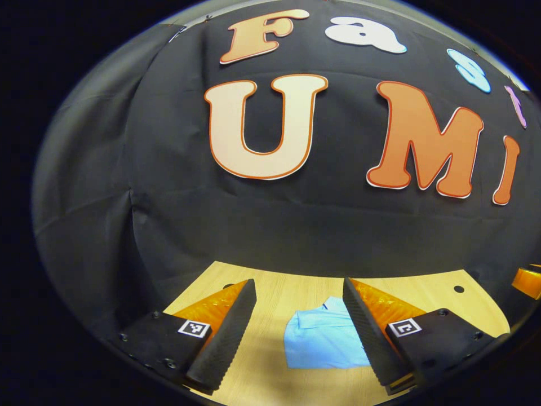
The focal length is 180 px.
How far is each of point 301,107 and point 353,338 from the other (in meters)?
0.691

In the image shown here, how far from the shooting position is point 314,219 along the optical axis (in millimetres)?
510

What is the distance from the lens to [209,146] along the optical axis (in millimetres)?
542

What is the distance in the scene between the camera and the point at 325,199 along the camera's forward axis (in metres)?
0.474

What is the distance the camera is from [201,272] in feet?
2.217

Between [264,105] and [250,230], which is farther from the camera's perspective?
[250,230]

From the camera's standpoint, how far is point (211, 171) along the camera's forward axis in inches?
22.30

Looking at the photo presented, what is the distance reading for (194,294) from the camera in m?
0.509

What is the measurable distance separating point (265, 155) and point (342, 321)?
57.4 centimetres

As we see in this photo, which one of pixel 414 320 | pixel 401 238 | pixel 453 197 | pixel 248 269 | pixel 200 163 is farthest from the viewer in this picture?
pixel 248 269

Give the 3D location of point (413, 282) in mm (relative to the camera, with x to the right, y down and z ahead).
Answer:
(547, 364, 476)

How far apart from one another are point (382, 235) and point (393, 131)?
34.6 cm

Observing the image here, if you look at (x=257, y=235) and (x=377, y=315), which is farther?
(x=257, y=235)

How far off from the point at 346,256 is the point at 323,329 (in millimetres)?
284

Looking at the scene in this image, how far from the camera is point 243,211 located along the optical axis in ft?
1.884

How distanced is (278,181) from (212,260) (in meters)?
0.490

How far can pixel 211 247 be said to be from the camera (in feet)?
2.247

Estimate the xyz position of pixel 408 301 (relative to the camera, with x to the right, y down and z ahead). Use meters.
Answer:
(0.452, 0.390, 0.387)

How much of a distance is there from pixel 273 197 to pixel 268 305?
1.269ft

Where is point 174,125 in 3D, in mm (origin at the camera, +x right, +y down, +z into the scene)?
(-343, -299, 508)

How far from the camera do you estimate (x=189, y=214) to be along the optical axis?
61.9cm

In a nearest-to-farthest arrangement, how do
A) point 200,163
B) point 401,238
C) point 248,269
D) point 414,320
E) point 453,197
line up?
1. point 414,320
2. point 453,197
3. point 401,238
4. point 200,163
5. point 248,269

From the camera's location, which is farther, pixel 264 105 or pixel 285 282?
pixel 285 282
